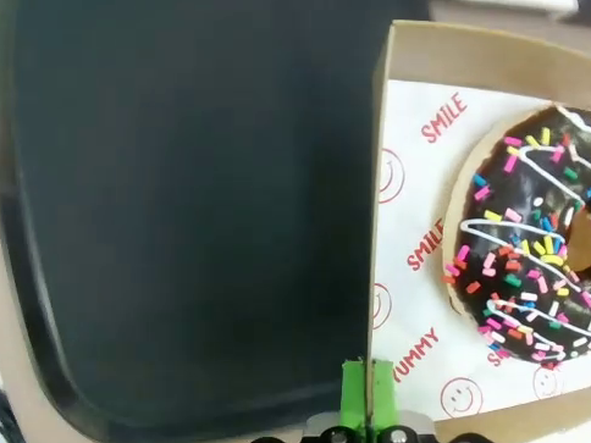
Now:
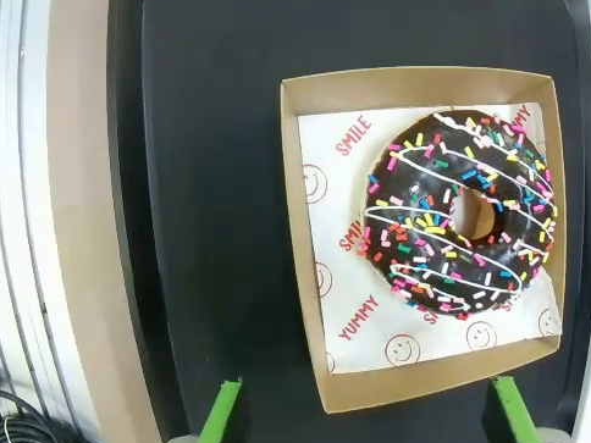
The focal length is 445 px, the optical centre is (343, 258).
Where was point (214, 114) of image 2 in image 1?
[68, 77]
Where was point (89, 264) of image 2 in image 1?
out of view
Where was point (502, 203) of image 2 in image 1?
moved
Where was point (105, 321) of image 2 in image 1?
out of view
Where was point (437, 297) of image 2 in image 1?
moved
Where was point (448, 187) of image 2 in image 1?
moved
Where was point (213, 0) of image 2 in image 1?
out of view
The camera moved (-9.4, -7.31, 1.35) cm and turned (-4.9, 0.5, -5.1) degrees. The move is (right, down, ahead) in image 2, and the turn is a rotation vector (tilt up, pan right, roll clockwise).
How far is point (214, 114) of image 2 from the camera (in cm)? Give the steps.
Match in image 1: (68, 77)
Lens distortion: too large to triangulate
Estimated depth ≈ 18.4 cm
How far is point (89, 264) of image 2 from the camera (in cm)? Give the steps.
Match in image 1: out of view, so can't triangulate
Estimated depth ≈ 18.4 cm
